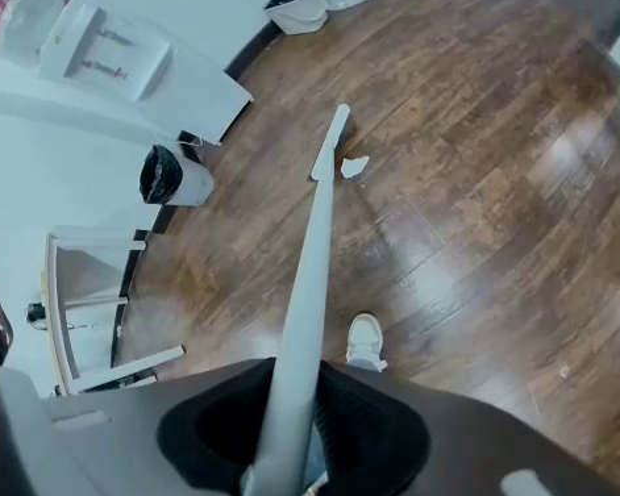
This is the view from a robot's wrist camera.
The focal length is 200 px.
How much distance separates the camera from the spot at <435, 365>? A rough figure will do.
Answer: Approx. 469 mm.
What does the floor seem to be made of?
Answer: It seems to be made of wood or wood-look planks.
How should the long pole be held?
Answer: Grip it firmly around the shaft.
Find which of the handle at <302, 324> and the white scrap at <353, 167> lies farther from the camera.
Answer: The white scrap.
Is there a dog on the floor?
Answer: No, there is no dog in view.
